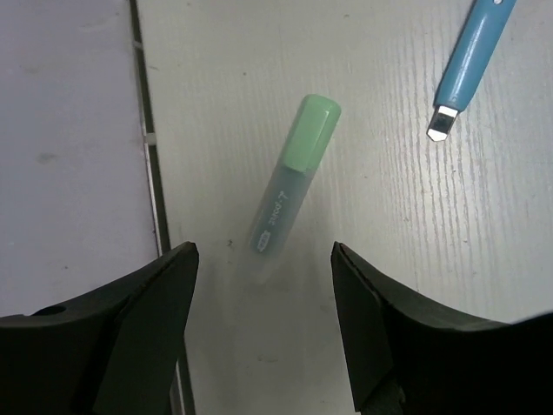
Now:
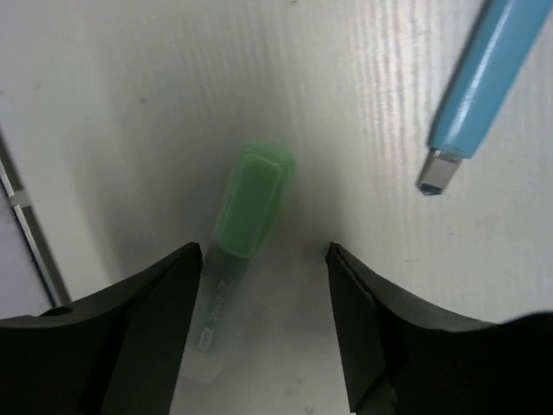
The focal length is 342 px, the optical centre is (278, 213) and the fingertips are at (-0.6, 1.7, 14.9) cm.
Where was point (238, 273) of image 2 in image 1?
[295, 186]
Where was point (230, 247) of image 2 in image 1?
[291, 163]
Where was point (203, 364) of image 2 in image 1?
[258, 266]
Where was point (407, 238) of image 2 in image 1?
[420, 173]
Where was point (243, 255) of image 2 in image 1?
[300, 168]
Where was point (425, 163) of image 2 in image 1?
[432, 117]
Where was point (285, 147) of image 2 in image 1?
[334, 103]
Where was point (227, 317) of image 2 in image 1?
[282, 221]
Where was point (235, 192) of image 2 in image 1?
[297, 126]
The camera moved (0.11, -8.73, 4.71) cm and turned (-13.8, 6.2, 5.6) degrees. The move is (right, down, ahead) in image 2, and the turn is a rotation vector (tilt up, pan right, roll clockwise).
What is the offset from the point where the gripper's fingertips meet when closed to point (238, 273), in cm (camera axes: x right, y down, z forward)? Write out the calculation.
Same point in image 1: (295, 186)
Lens distortion: small
Without the rotation = (295, 186) rotated by (13.8, -6.2, -5.6) degrees = (251, 100)
Parallax in y = 100 − 273 = -173 px
Pixels from centre = 100 − 213 = -113 px
Depth = (focal length × move down − pixels from centre × move ahead) ÷ parallax = (342 × (-8.73) − (-113) × 4.71) ÷ (-173) = (-2985.66 − (-532.23)) ÷ (-173) = -2453.43 ÷ (-173) = 14.2 cm
Right of the camera = (x − centre x) × depth ÷ focal length = (238 − 278) × 14.2 ÷ 342 = -1.7 cm
Down from the camera = (y − centre y) × depth ÷ focal length = (273 − 213) × 14.2 ÷ 342 = 2.5 cm
From the fingertips = (right, down, depth) − fingertips = (-1.7, 2.5, 14.2) − (-0.6, 1.7, 14.9) = (-1.1, 0.8, -0.7) cm
Between the fingers? yes
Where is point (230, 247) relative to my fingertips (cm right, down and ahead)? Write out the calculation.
Same point in image 1: (291, 163)
Lens distortion: small
Without the rotation = (291, 163) rotated by (13.8, -6.2, -5.6) degrees = (244, 75)
Parallax in y = 75 − 247 = -172 px
Pixels from centre = 75 − 213 = -138 px
Depth = (focal length × move down − pixels from centre × move ahead) ÷ parallax = (342 × (-8.73) − (-138) × 4.71) ÷ (-172) = (-2985.66 − (-649.98)) ÷ (-172) = -2335.68 ÷ (-172) = 13.6 cm
Right of the camera = (x − centre x) × depth ÷ focal length = (230 − 278) × 13.6 ÷ 342 = -1.9 cm
Down from the camera = (y − centre y) × depth ÷ focal length = (247 − 213) × 13.6 ÷ 342 = 1.4 cm
From the fingertips = (right, down, depth) − fingertips = (-1.9, 1.4, 13.6) − (-0.6, 1.7, 14.9) = (-1.3, -0.3, -1.3) cm
Between the fingers? maybe
